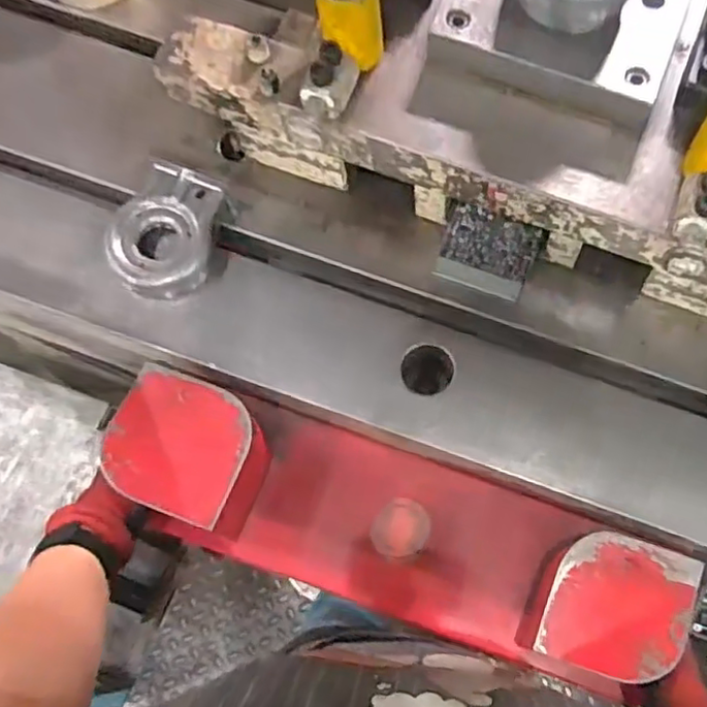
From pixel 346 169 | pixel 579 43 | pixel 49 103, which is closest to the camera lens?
pixel 579 43

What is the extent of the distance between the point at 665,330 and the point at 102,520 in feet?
1.758

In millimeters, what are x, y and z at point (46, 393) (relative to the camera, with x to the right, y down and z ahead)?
(-451, 72, 1058)

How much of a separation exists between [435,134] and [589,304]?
212mm

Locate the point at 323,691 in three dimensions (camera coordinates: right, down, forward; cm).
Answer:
(-1.3, 15.2, 27.5)

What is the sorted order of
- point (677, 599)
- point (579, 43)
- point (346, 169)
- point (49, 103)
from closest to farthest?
point (677, 599) → point (579, 43) → point (346, 169) → point (49, 103)

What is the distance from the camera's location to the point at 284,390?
0.650m

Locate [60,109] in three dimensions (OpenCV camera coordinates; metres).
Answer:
(-0.325, -0.267, 0.861)

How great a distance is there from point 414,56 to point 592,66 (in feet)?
0.514

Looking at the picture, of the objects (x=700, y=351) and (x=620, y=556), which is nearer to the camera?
(x=620, y=556)

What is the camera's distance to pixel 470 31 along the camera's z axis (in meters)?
0.590

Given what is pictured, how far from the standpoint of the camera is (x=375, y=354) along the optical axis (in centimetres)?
64.3

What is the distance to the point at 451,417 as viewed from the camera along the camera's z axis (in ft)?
2.055

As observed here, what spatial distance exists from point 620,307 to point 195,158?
463 mm

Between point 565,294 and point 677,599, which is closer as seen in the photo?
point 677,599

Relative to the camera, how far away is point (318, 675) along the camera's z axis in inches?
11.27

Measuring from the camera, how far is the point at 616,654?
47.1 cm

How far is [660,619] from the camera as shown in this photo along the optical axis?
480 millimetres

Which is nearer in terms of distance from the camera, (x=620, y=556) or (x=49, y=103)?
(x=620, y=556)

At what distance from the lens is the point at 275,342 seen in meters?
0.667

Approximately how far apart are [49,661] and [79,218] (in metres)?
0.534

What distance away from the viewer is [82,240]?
2.671 feet

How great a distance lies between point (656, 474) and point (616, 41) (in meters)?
0.388
